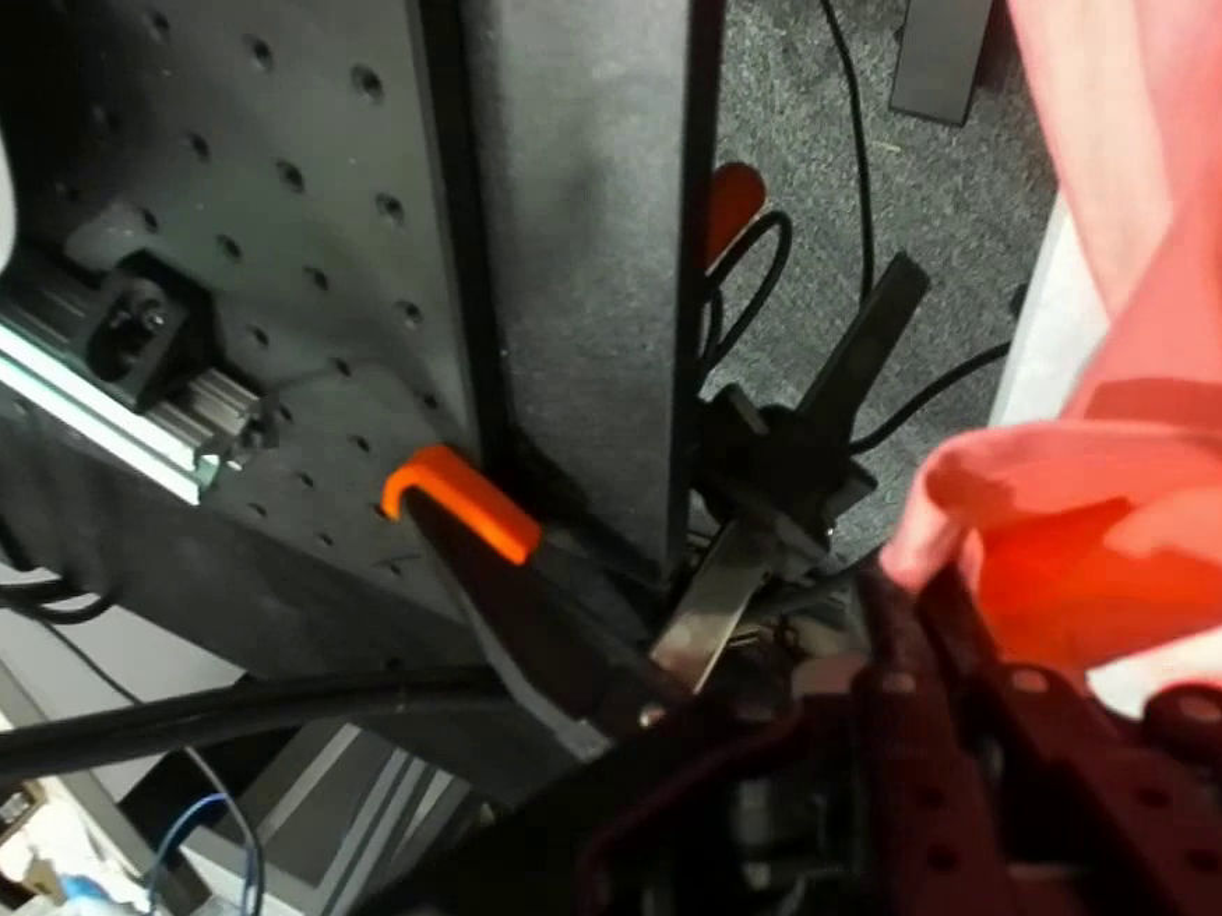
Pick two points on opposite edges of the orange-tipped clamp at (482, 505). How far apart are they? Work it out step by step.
Actual size ≈ 3.7 cm
Opposite edges: (393, 473), (540, 527)
Apparent size = √((540 - 393)² + (527 - 473)²) = 157 px
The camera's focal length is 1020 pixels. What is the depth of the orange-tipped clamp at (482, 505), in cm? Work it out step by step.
Depth = focal length × actual size / apparent size = 1020 × 3.7 / 157 = 24.0 cm
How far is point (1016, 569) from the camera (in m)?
0.16
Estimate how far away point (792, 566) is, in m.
0.31
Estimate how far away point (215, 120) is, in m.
0.20
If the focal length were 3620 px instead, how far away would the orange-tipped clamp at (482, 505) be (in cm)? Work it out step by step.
Depth = focal length × actual size / apparent size = 3620 × 3.7 / 157 = 85.3 cm
